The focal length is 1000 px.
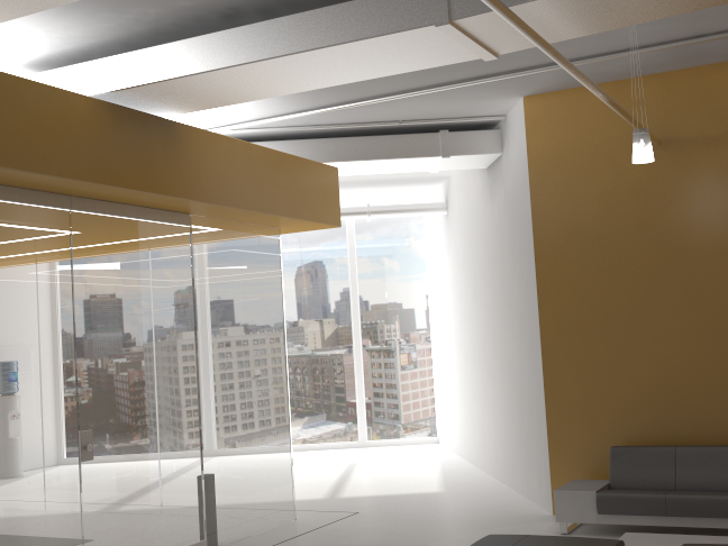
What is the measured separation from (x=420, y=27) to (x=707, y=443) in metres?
5.55

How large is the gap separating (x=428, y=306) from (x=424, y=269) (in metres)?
0.71

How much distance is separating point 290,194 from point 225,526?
137 inches

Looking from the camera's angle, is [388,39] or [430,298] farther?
[430,298]

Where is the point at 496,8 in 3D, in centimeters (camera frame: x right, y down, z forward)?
(74, -150, 571)

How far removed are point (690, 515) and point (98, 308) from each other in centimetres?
553

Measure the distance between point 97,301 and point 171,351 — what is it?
1115 millimetres

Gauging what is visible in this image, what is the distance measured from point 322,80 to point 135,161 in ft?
5.63

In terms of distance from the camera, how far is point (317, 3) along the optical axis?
7569 mm

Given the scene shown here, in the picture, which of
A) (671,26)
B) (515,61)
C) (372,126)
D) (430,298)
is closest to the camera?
(671,26)

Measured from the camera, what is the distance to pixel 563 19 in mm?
6876

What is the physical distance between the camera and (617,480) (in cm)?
991

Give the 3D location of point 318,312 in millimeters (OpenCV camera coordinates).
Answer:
(-860, 751, 18715)

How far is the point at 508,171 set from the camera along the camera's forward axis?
1188 cm

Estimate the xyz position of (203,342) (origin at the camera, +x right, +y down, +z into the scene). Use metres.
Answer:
(-1.58, 0.68, 9.76)

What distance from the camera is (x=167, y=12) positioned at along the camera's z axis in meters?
7.51

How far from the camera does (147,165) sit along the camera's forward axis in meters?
8.39

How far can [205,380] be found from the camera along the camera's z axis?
9.72 m

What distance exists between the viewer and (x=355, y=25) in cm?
698

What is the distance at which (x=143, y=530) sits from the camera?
8.69m

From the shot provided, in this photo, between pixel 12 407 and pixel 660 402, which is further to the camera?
pixel 660 402

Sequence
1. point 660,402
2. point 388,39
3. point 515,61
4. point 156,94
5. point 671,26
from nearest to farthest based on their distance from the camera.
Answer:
point 388,39 → point 156,94 → point 671,26 → point 515,61 → point 660,402

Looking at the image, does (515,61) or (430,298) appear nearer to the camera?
(515,61)
